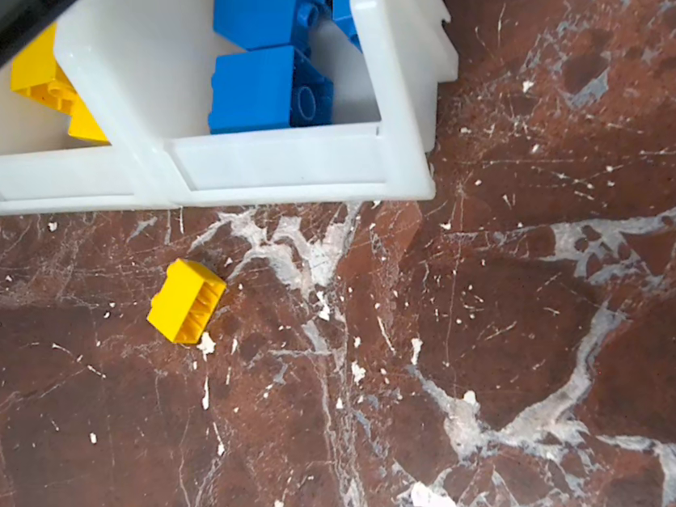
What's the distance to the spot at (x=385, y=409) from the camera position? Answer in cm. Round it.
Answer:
22
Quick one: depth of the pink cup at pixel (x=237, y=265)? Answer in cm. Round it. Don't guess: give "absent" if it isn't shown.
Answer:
absent
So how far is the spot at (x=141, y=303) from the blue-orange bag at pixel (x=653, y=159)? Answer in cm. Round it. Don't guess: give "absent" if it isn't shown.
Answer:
absent
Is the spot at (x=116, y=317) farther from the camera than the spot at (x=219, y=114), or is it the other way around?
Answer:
spot at (x=116, y=317)
